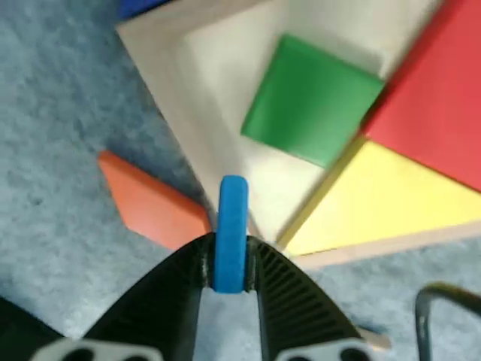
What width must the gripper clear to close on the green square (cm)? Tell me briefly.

Around 3.7 cm, I'd say.

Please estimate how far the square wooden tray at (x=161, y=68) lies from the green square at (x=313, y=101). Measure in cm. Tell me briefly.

Best guess: 5.3 cm.

